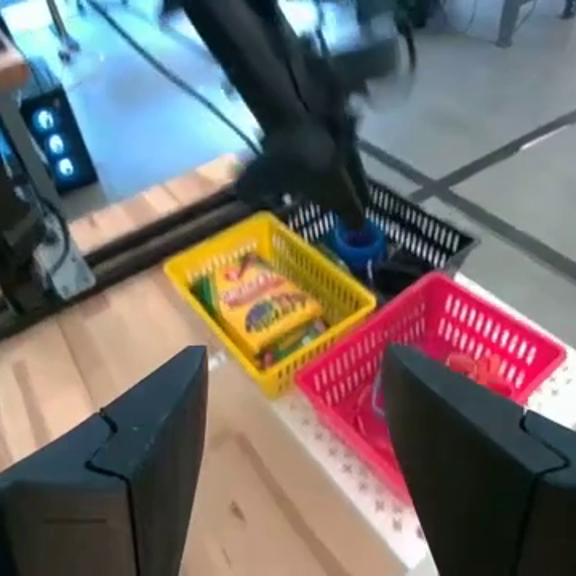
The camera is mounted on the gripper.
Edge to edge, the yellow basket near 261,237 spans 108 millimeters.
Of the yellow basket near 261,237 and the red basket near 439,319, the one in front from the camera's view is the red basket.
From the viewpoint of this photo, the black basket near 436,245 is 470 millimeters away.
